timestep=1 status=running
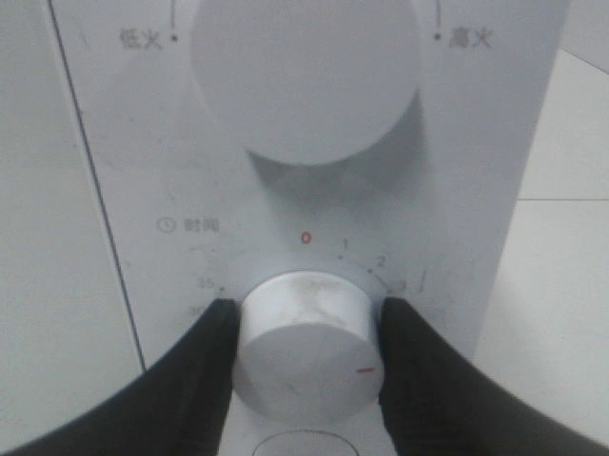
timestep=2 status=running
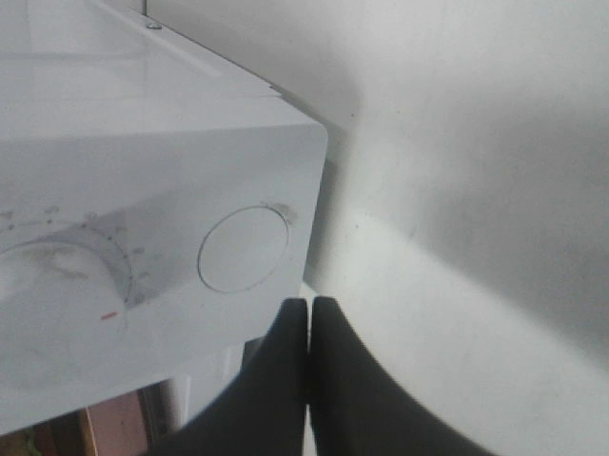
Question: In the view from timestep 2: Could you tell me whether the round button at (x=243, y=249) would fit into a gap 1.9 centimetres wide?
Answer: no

